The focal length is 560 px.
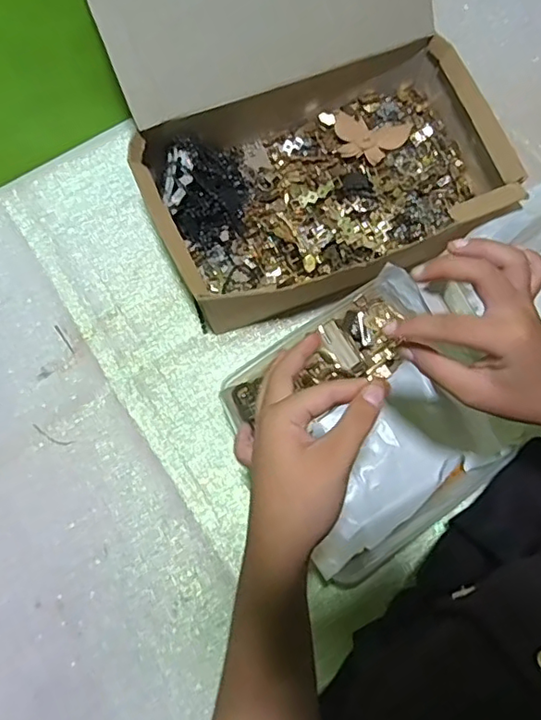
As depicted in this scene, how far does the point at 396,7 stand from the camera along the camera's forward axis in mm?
508

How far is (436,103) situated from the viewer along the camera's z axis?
0.588 meters

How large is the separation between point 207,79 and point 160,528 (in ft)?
1.387

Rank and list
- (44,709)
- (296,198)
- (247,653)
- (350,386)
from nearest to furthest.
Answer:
(247,653) → (350,386) → (44,709) → (296,198)

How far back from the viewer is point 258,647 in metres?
0.305

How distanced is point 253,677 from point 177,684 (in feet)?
0.776

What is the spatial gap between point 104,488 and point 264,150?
39.3 centimetres

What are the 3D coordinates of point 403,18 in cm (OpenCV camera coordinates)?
(13.2, -33.7, 51.3)

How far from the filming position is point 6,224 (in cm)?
61.1

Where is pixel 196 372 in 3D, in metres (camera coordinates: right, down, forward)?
(-0.073, 0.011, 0.572)

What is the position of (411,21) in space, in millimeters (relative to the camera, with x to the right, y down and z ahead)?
(139, -335, 513)

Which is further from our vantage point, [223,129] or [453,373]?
[223,129]

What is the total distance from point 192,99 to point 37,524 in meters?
0.421

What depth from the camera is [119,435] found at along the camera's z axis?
22.04 inches

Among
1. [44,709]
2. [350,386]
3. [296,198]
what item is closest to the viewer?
[350,386]

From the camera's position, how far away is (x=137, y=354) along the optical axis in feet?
1.889

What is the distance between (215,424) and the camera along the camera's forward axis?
22.09 inches

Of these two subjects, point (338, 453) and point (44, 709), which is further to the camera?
point (44, 709)

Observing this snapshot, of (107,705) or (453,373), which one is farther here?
(107,705)

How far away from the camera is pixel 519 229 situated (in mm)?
510

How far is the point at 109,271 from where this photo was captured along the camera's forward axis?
599 mm

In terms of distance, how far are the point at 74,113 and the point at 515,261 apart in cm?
48.0

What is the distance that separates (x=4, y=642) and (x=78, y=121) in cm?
50.1
